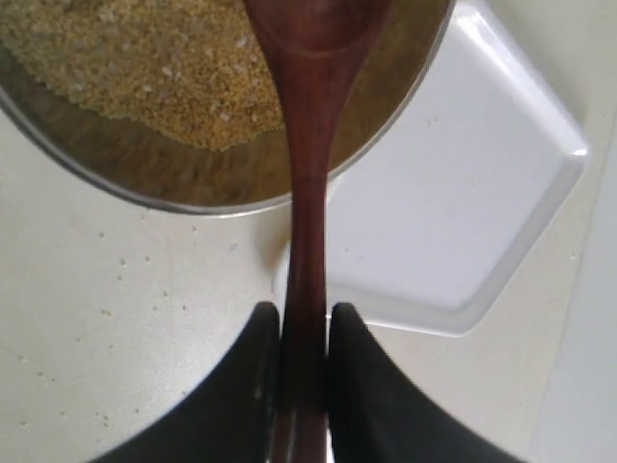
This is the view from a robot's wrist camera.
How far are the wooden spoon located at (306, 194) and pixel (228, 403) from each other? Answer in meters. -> Looks like 0.05 meters.
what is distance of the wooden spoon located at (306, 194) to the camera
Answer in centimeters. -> Maybe 11 centimeters.
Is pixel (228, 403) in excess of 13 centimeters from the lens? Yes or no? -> No.
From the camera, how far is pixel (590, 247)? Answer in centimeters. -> It's roughly 51 centimeters from the lens.
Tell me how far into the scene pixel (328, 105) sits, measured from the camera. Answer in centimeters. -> Approximately 11 centimeters.
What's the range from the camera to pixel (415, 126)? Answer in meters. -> Roughly 0.27 meters from the viewpoint.
